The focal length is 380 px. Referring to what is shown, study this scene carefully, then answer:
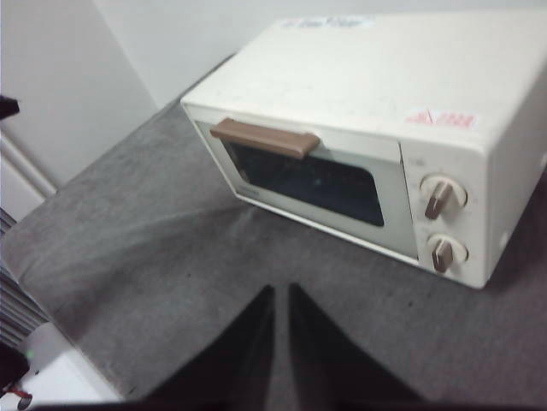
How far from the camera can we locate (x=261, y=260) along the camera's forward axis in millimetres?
526

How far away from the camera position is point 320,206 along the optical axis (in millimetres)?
465

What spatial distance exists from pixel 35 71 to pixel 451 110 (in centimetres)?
122.0

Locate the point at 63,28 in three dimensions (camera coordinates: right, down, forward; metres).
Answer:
(-0.652, -0.528, 1.161)

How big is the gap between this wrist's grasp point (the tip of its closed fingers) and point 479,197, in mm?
226

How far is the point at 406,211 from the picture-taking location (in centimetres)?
35.9

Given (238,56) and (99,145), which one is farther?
(99,145)

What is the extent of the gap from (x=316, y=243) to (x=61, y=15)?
1.123 m

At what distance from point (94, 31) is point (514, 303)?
4.464 ft

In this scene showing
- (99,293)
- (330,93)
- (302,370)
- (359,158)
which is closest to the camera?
(302,370)

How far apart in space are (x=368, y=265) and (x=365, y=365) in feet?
1.316

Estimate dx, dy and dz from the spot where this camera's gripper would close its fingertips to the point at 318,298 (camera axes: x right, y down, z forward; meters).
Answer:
(0.044, 0.082, 0.333)

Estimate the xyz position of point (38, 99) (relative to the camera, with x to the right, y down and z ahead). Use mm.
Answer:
(-714, -308, 1139)

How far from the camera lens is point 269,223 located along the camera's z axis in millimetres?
573

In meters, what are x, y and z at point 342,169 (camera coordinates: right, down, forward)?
(0.061, -0.034, 0.380)

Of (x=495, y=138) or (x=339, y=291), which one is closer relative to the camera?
(x=495, y=138)

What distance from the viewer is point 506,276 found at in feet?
1.317

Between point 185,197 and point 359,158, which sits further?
point 185,197

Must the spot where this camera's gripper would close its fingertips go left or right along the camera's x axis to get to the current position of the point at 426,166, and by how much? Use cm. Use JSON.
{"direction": "right", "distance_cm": 11.3}

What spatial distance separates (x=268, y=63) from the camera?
467 millimetres

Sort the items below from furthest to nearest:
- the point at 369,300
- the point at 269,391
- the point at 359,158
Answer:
the point at 369,300 → the point at 269,391 → the point at 359,158

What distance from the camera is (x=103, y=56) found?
1281mm

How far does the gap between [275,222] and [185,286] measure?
15.6 cm

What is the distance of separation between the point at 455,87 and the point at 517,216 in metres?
0.165

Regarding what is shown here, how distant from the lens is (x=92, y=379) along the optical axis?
48.0cm

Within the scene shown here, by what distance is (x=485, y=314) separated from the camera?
0.382 m

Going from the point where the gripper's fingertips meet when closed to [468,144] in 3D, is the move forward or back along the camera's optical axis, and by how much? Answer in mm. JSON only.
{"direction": "forward", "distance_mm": 144}
